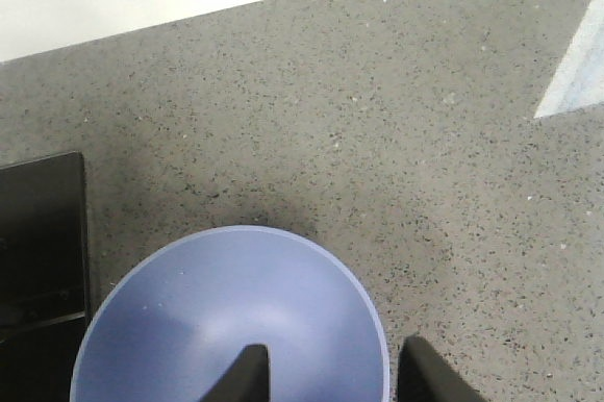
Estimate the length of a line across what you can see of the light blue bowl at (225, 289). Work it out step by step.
True span ≈ 14.9 cm
Edge pixels: (81, 344), (387, 376)
Span in pixels = √((387 - 81)² + (376 - 344)²) = 308 px
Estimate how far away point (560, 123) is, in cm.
36.5
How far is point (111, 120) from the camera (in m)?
0.398
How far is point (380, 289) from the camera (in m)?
0.328
